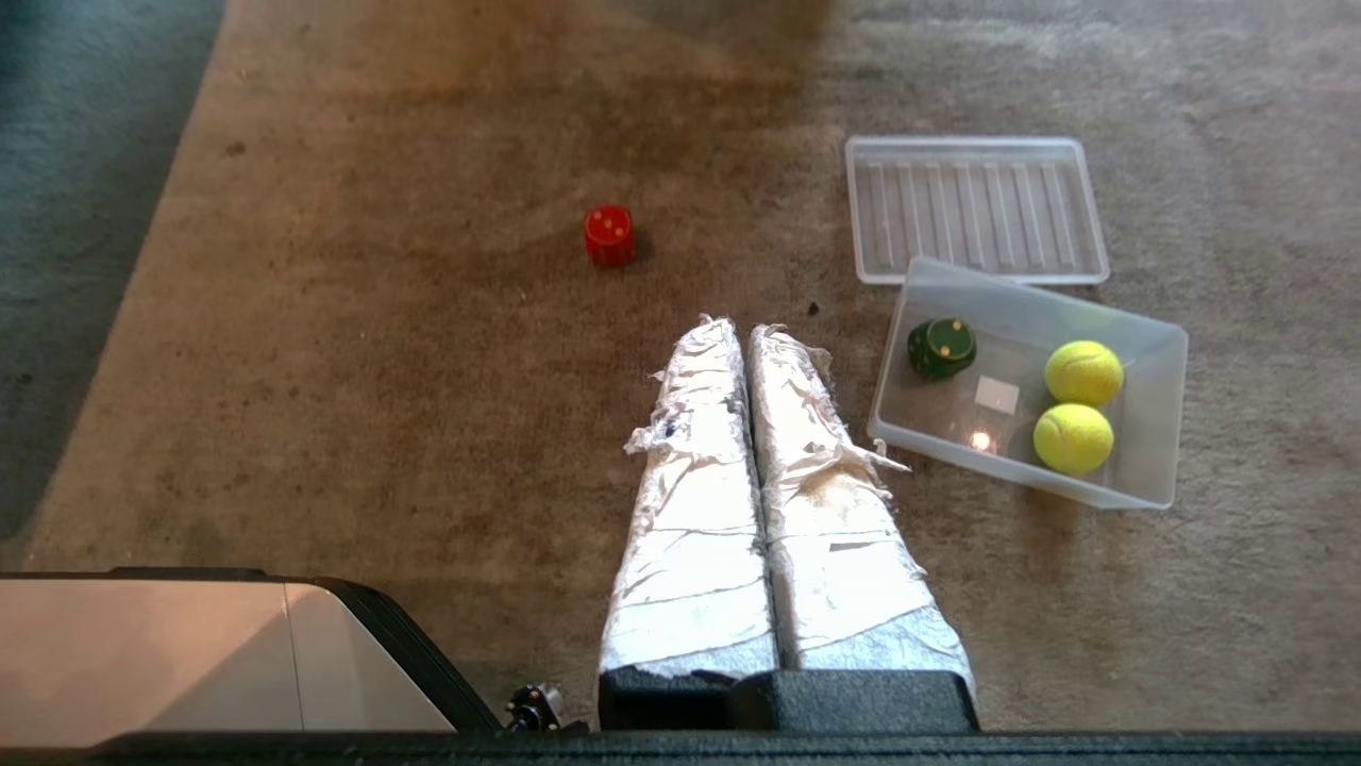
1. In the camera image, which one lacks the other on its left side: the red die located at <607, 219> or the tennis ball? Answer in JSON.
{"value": "the red die"}
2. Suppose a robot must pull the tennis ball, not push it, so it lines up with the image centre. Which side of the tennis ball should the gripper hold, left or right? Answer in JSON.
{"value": "left"}
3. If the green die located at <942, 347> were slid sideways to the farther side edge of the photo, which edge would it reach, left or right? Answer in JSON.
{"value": "left"}
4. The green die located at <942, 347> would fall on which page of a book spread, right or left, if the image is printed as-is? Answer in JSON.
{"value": "right"}
